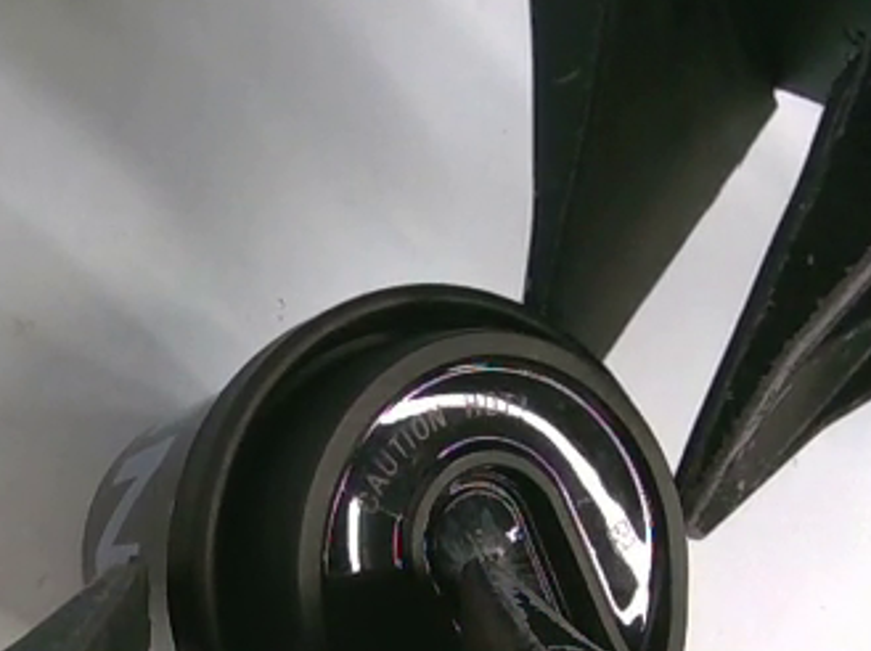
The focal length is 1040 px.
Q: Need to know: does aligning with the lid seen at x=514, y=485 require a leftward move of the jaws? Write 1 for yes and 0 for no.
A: 0
